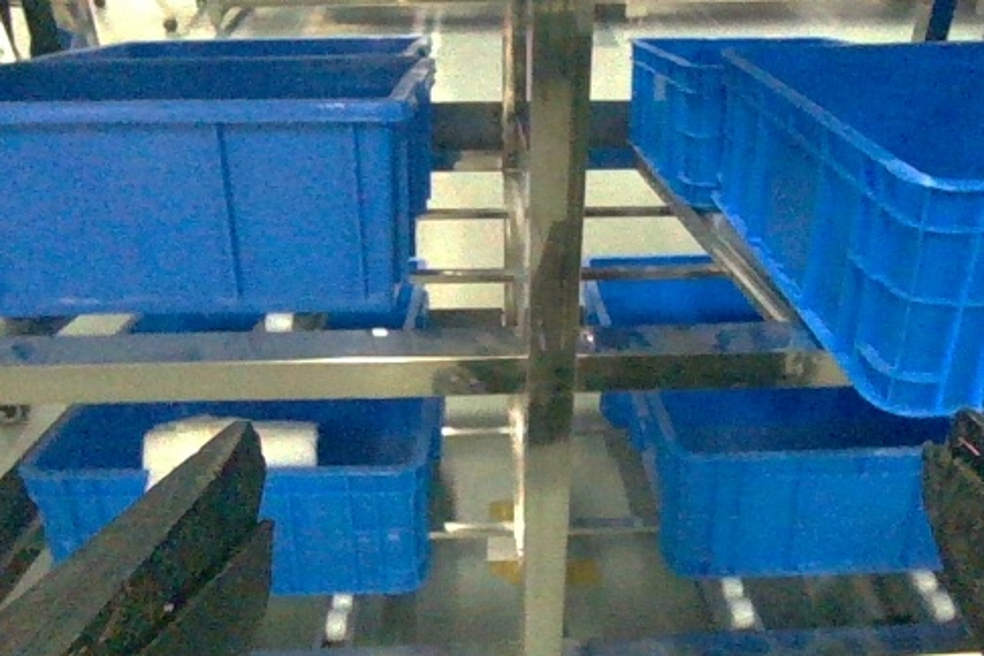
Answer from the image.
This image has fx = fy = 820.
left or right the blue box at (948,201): Right.
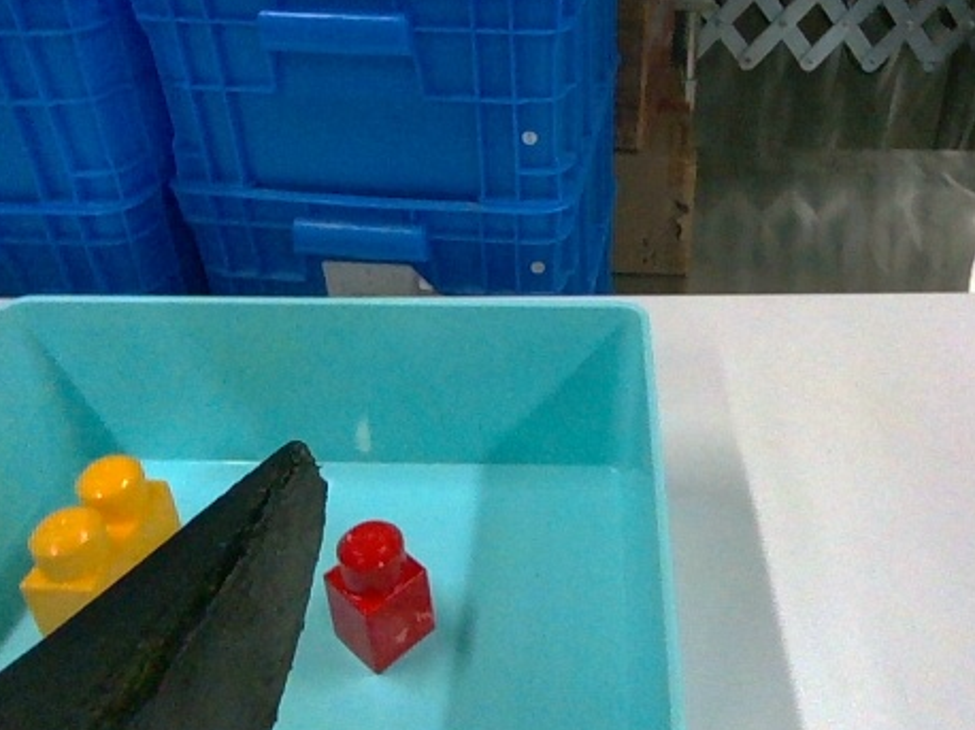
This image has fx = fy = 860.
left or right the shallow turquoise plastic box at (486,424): Left.
